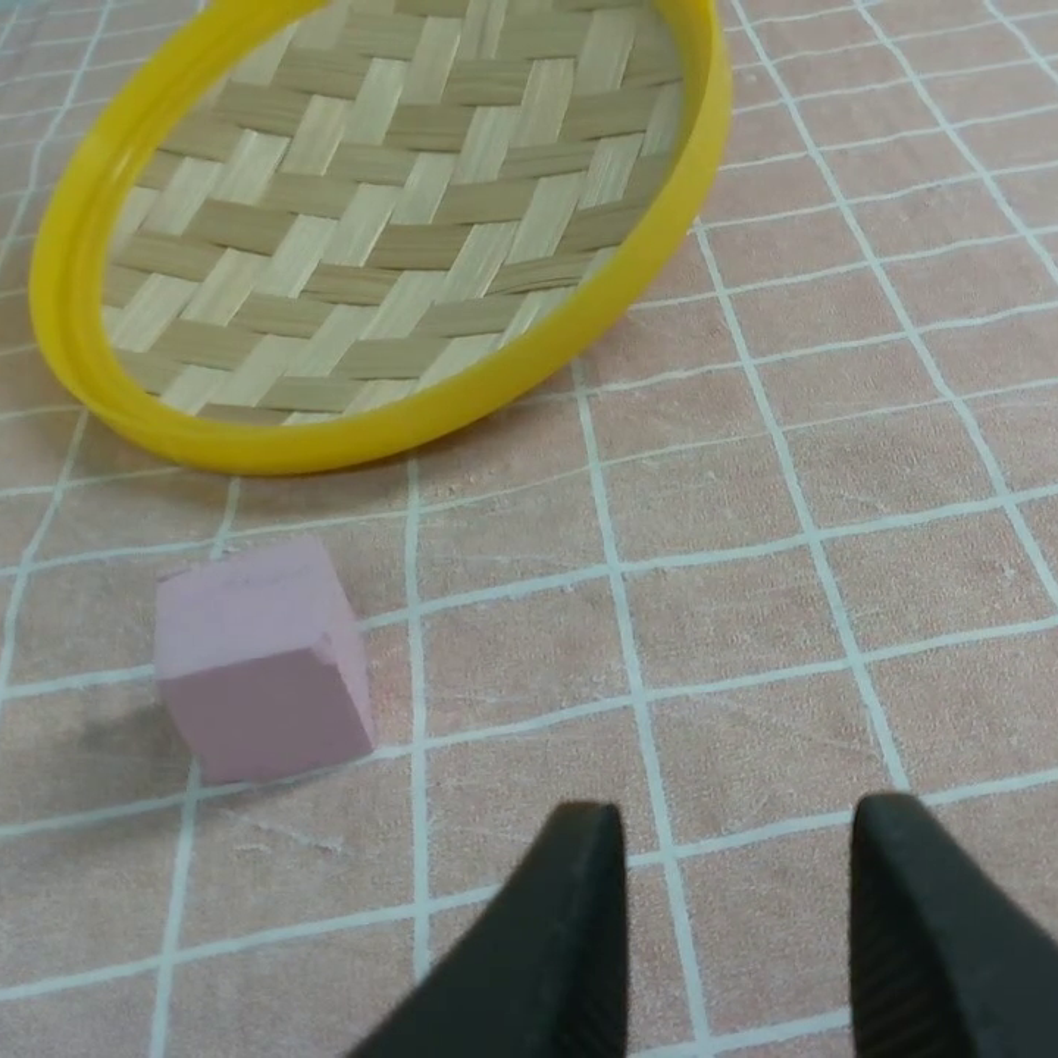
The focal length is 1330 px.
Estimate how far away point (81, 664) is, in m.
0.316
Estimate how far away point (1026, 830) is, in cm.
25.4
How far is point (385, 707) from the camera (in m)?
0.296
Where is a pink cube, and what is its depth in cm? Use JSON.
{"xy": [262, 673], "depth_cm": 26.4}
